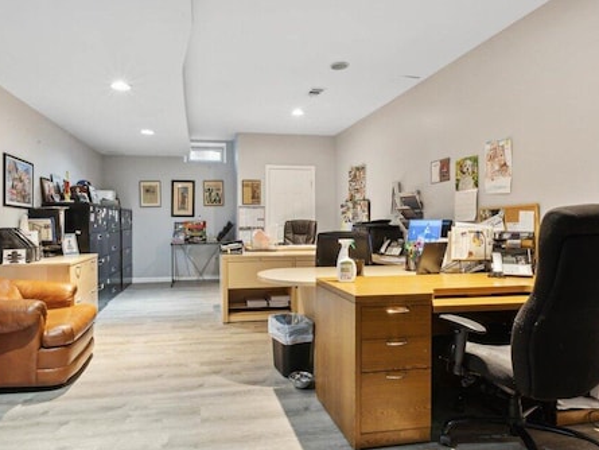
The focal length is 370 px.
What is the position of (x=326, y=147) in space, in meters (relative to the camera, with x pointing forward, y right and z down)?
(6.38, 0.43, -1.33)

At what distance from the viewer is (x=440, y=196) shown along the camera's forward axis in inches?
147

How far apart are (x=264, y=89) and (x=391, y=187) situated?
1937 mm

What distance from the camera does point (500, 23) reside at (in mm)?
2863

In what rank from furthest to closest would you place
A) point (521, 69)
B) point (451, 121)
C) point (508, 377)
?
point (451, 121), point (521, 69), point (508, 377)

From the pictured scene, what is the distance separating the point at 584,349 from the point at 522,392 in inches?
12.2

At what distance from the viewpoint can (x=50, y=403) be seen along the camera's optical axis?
2.25 m

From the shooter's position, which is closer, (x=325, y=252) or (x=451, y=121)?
(x=325, y=252)

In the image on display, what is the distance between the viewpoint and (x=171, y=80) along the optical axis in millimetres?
3181

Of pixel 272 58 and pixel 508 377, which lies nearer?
pixel 508 377

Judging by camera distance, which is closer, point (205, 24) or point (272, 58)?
point (205, 24)

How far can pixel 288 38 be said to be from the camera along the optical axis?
2.89 metres

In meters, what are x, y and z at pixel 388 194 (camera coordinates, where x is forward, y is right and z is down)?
(4.74, 1.09, -0.38)

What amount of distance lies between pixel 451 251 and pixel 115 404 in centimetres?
245

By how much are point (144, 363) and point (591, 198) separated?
333 cm

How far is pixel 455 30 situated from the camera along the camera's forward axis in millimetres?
2915

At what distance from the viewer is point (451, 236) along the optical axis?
2.70 m

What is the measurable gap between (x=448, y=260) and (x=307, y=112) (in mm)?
3031

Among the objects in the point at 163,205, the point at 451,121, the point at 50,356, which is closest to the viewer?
the point at 50,356

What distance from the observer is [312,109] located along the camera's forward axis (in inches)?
192

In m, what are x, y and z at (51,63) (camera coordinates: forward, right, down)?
(2.75, -1.97, -1.28)

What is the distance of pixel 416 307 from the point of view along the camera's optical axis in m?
1.92

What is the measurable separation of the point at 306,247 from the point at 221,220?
3003 millimetres
